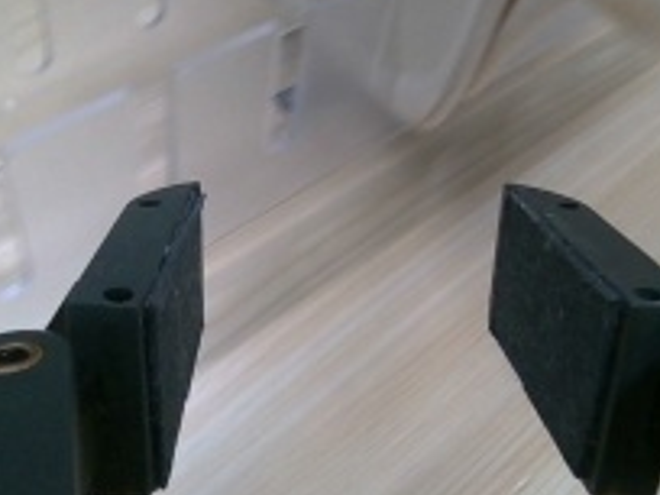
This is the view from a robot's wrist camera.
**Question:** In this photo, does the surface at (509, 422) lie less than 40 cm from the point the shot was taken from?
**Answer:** Yep

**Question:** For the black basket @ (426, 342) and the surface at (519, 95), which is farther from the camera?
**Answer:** There isn't a black basket in this view.

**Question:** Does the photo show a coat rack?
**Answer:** Nope

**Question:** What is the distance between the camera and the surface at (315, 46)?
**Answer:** 17.5 cm

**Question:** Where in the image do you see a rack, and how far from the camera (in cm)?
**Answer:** (21, 98), 20.5 cm

